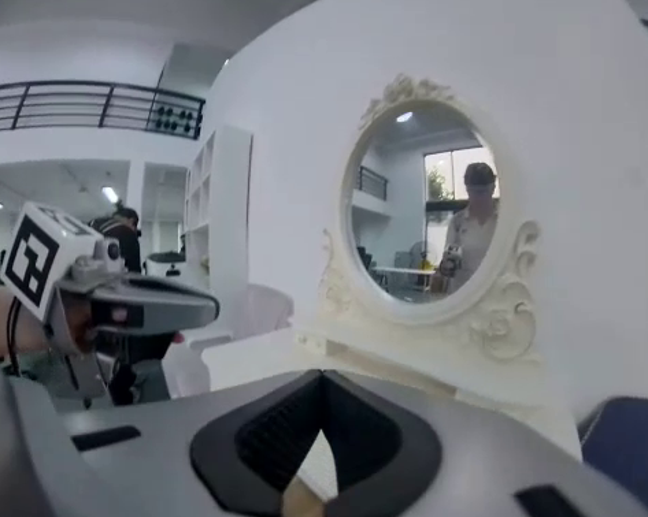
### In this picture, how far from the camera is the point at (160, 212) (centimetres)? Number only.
268.3

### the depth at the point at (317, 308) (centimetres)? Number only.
76.7

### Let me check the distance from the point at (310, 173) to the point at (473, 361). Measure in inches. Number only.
33.6

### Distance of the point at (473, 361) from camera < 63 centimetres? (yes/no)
Yes

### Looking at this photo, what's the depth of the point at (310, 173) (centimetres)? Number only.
84.0

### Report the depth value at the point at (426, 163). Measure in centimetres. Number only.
51.1

